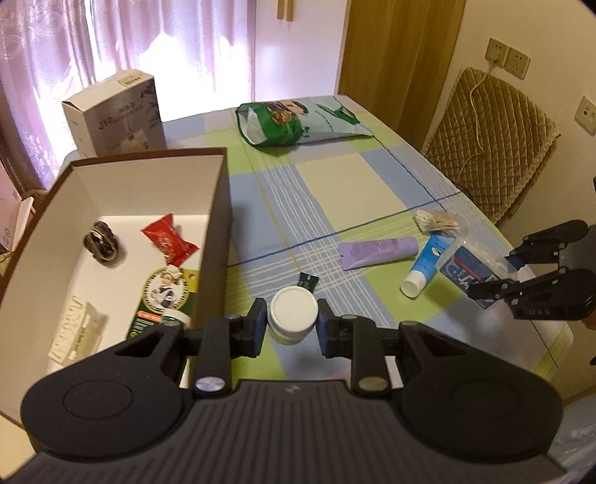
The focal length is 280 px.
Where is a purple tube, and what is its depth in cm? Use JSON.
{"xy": [378, 251], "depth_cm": 35.8}
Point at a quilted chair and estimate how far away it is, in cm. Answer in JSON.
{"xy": [491, 149], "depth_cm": 70.8}
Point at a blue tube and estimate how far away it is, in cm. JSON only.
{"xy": [426, 268], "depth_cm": 33.2}
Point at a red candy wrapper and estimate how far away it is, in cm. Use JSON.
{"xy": [169, 240], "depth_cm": 33.3}
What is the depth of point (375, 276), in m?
0.354
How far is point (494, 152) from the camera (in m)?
0.701
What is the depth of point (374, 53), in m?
0.669
